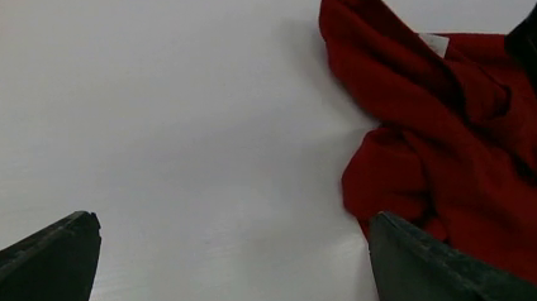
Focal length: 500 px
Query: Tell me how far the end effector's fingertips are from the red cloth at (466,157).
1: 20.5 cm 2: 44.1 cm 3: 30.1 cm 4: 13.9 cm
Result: 3
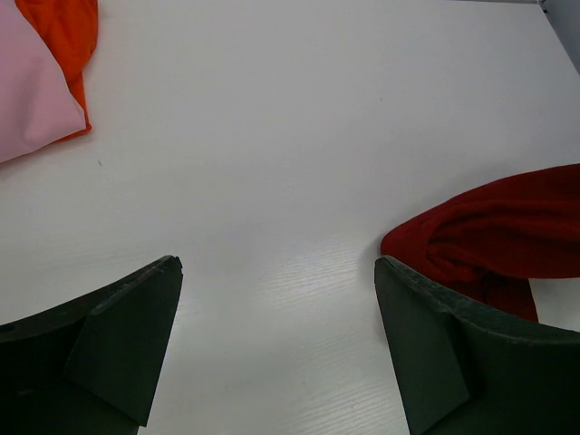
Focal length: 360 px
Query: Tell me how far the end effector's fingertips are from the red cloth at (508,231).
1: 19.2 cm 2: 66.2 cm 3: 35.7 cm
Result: 3
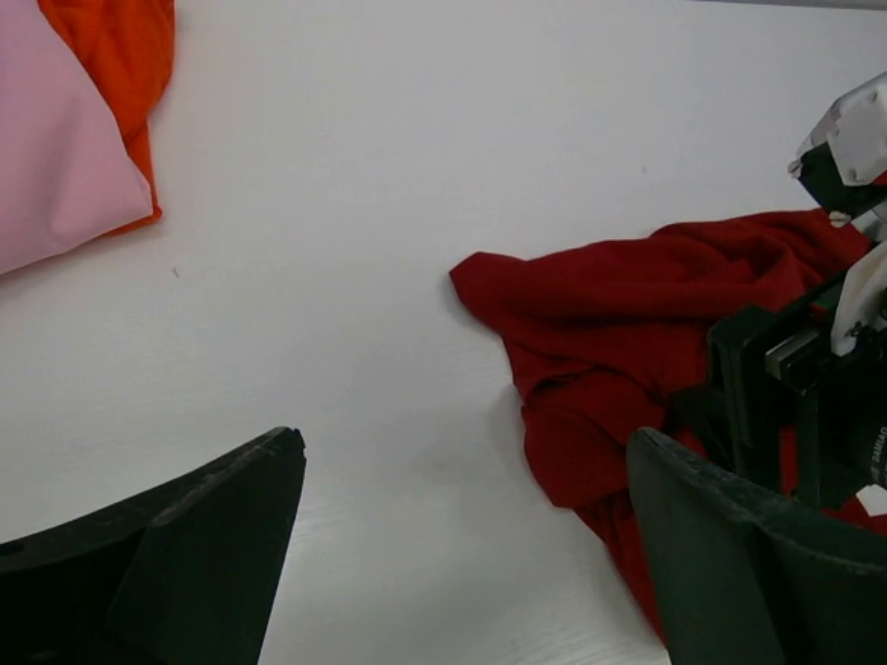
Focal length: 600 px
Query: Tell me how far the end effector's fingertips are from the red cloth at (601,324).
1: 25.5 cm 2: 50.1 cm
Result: 1
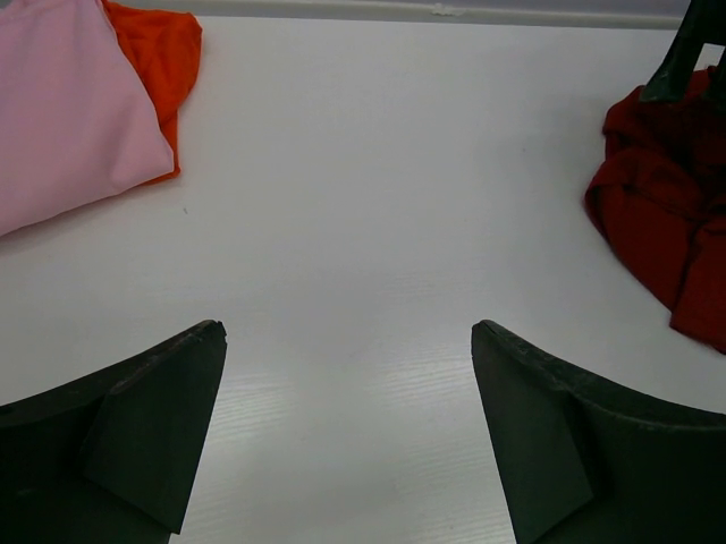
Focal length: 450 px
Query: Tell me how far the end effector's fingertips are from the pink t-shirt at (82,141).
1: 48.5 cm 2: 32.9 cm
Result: 2
